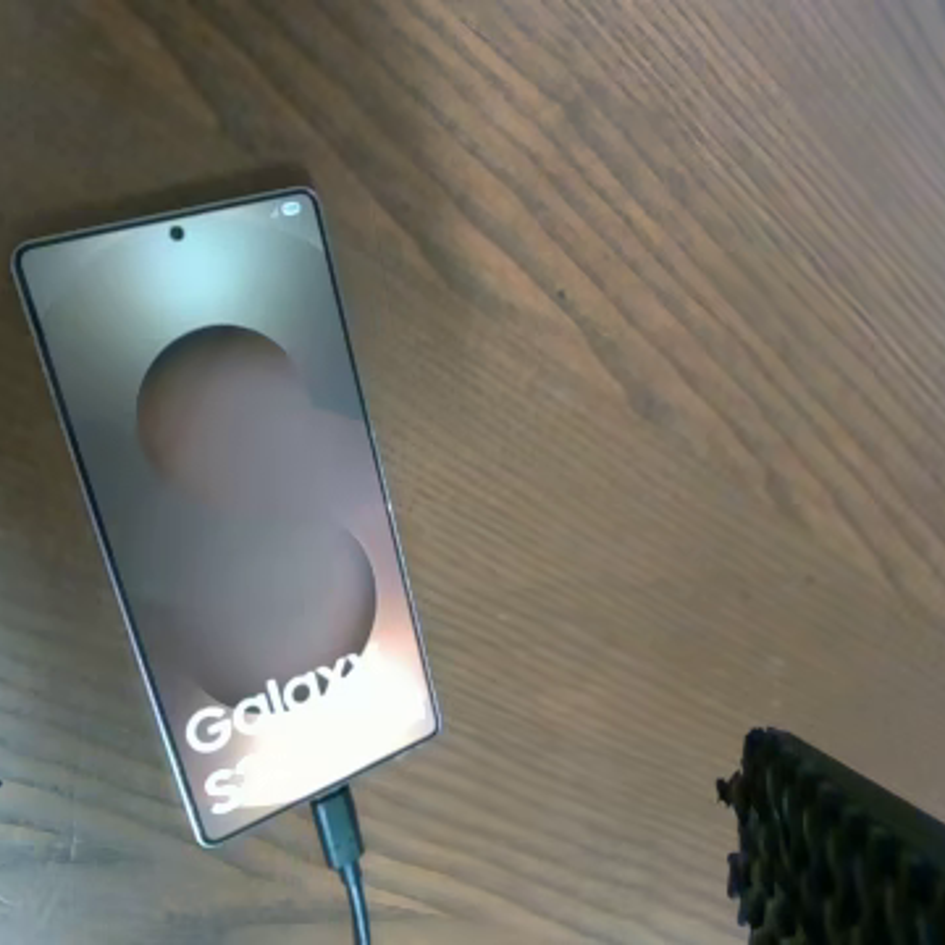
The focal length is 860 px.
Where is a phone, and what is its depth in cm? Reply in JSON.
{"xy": [187, 316], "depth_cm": 20.8}
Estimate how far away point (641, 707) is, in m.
0.31
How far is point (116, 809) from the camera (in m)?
0.22
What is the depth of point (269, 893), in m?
0.25
